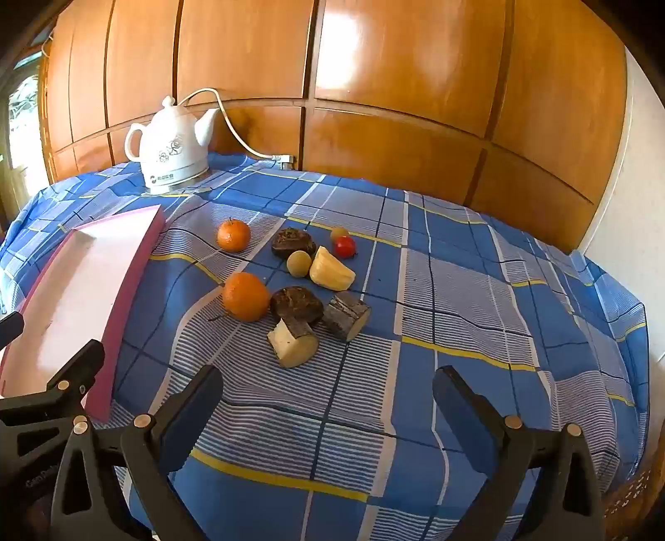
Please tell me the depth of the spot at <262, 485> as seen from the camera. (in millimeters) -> The camera is 116 mm from the spot at <262, 485>.
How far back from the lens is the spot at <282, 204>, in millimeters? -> Somewhere near 386 mm.
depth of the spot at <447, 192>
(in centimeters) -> Roughly 49 cm from the viewpoint.
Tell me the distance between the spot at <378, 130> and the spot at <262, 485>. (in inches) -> Roughly 23 in.
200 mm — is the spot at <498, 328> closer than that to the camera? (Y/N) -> N
